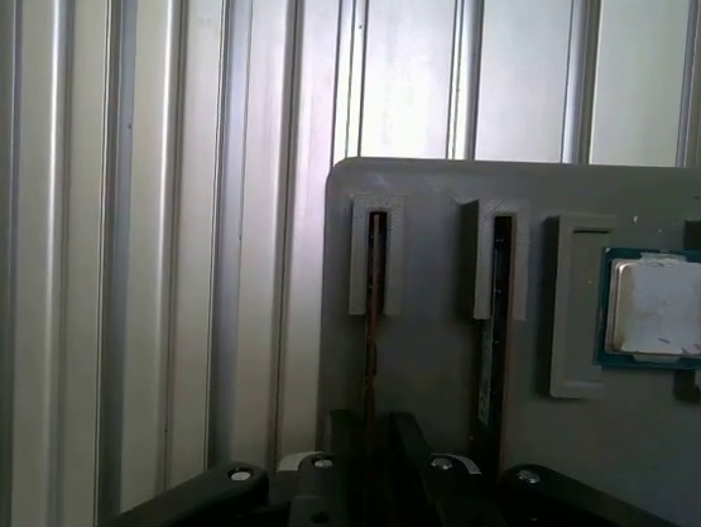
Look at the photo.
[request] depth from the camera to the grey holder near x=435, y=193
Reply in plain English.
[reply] Somewhere near 0.165 metres.
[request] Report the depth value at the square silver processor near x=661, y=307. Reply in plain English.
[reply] Its depth is about 0.155 metres.
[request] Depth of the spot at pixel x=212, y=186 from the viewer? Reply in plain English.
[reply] Looks like 0.172 metres.
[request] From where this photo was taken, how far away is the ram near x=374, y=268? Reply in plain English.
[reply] That's 0.156 metres.
